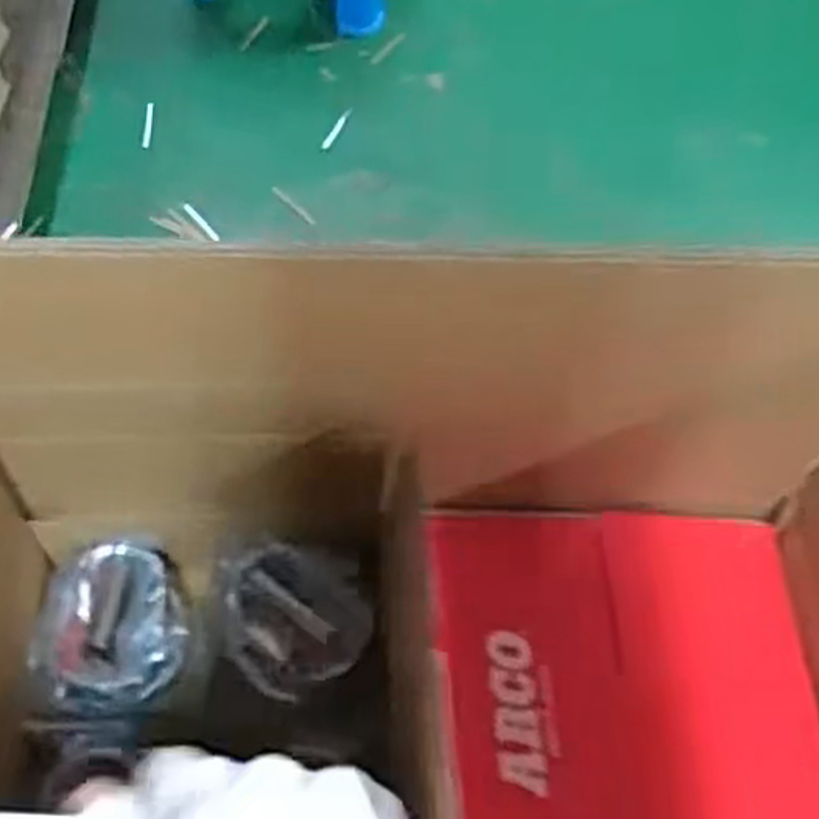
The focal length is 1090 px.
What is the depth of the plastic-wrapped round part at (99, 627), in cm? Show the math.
Opposite edges: (112, 540), (112, 716)
True size ≈ 8.7 cm
Apparent size = 716 - 540 = 176 px
Distance = focal length · true size / apparent size = 1090 · 8.7 / 176 = 53.9 cm
